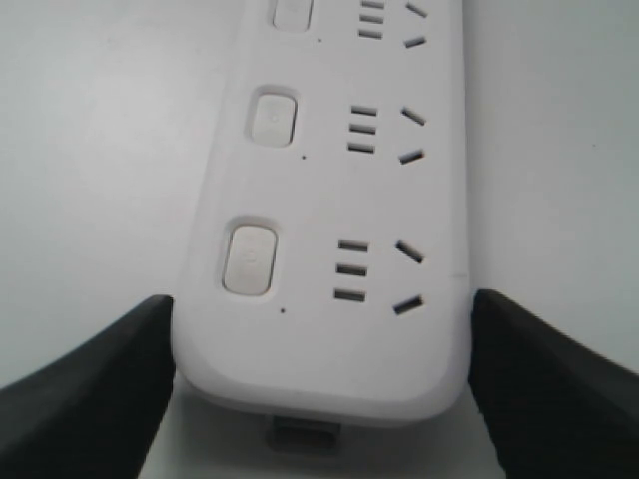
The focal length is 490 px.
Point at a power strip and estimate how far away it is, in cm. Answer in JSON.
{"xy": [322, 304], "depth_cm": 11.3}
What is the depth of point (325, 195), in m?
0.12
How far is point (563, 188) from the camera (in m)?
0.17
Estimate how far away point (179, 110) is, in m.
0.17
